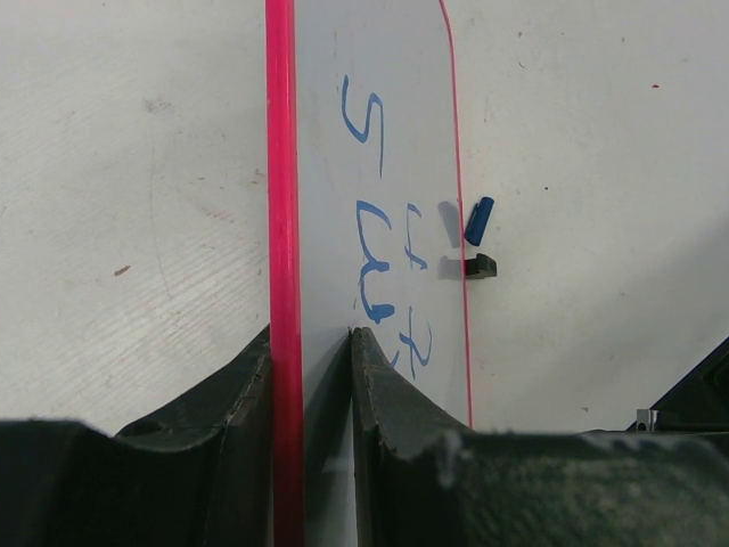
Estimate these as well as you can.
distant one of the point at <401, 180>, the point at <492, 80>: The point at <492, 80>.
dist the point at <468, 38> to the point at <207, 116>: 24.1 cm.
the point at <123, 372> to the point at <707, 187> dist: 54.1 cm.
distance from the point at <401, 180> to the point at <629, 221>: 31.7 cm.
